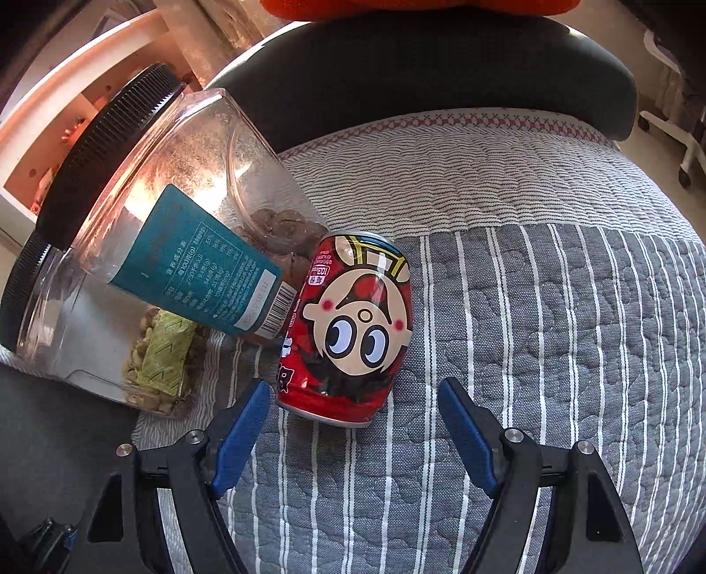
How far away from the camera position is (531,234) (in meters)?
0.136

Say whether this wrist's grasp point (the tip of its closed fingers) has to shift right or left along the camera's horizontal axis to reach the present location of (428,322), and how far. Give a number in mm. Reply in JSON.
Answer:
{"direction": "right", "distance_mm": 38}

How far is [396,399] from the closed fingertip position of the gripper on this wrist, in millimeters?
23

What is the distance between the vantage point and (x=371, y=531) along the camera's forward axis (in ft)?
0.371

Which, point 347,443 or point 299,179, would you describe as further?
point 299,179

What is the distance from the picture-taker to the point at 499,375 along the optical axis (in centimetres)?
12.3

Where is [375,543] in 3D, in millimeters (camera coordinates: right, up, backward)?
(12, -130, -110)

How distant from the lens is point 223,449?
66 mm

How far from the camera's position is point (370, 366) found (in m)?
0.105

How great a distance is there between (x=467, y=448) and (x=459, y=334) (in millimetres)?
70

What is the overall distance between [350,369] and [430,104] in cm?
24.3

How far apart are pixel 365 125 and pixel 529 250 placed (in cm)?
19.0

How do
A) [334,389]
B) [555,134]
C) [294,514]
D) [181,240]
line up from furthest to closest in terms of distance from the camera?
1. [555,134]
2. [294,514]
3. [334,389]
4. [181,240]

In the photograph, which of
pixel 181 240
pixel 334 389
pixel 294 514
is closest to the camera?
pixel 181 240

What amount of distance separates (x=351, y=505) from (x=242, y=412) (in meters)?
0.089

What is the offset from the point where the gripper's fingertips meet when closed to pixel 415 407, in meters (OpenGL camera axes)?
(0.030, -0.013, -0.002)

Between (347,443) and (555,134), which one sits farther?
(555,134)

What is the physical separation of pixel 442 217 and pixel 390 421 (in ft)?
0.412

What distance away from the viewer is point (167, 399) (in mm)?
148

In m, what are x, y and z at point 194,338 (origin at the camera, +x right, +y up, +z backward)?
(-0.117, -0.021, -0.174)

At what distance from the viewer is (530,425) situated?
111 millimetres

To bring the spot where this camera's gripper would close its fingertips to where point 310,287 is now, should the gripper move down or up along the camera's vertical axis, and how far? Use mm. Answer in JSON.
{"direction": "up", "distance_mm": 46}

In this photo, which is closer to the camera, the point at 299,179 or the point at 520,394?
the point at 520,394

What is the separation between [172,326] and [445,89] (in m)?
0.307

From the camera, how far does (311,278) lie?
0.120 metres

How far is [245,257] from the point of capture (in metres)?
0.098

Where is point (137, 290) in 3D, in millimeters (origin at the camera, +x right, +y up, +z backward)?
(-68, 6, -65)
